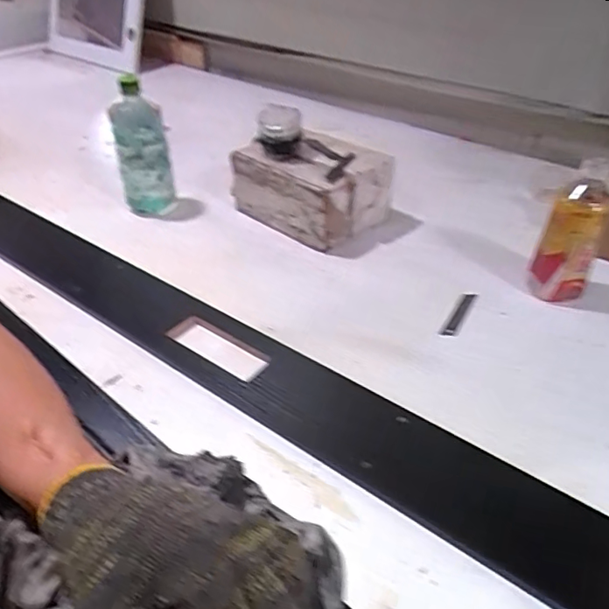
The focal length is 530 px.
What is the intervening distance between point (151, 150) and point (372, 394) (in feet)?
1.71

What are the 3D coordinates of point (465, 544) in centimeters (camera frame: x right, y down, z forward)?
(13.4, 19.9, 43.6)

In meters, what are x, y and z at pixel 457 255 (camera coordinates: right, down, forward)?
(0.221, -0.071, 0.772)

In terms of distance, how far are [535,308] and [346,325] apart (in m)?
0.25

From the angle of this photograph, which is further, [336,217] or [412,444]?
[336,217]

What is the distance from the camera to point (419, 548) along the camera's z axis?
435mm

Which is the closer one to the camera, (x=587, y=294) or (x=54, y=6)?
(x=587, y=294)

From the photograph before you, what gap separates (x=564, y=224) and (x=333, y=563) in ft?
1.65

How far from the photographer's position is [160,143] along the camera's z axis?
813 millimetres

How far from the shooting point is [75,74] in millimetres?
1598

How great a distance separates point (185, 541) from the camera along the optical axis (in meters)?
0.24

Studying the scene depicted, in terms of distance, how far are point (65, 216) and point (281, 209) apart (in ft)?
1.26

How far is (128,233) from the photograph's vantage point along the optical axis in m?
0.84

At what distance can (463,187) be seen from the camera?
978 millimetres

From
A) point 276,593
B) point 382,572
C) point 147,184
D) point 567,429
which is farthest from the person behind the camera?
point 147,184

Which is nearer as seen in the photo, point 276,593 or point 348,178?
point 276,593

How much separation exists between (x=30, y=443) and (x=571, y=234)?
60.1 cm

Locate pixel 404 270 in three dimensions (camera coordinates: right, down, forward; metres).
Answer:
(0.144, -0.048, 0.764)

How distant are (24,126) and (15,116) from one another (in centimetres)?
5.3

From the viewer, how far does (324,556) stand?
0.963ft

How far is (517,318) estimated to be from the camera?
678mm

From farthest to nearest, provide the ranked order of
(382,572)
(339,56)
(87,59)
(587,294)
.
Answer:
(87,59) > (339,56) > (587,294) > (382,572)

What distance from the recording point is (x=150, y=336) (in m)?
0.63
